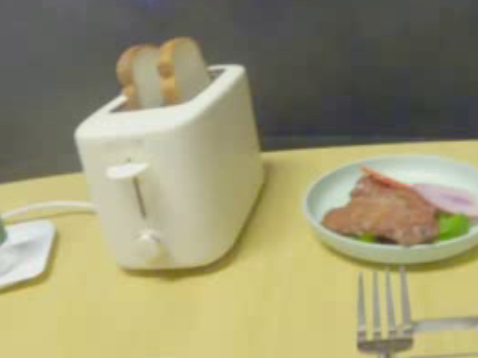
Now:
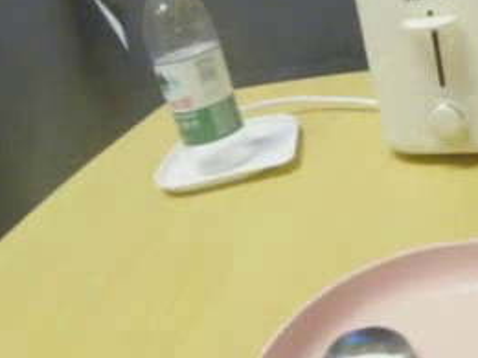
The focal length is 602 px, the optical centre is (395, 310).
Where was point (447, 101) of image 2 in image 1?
[148, 231]
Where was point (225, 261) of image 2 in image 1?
out of view
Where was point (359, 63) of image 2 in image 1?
hidden
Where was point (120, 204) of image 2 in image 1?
out of view
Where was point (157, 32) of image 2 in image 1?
out of view
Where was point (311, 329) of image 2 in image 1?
out of view
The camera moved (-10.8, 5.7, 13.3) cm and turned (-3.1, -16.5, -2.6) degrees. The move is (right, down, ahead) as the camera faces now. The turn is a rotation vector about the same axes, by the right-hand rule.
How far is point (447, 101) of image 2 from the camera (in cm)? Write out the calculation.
Same point in image 1: (148, 231)
Lens distortion: too large to triangulate
Estimated depth ≈ 43.1 cm
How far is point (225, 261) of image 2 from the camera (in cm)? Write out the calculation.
Same point in image 1: out of view, so can't triangulate
Estimated depth ≈ 42.5 cm
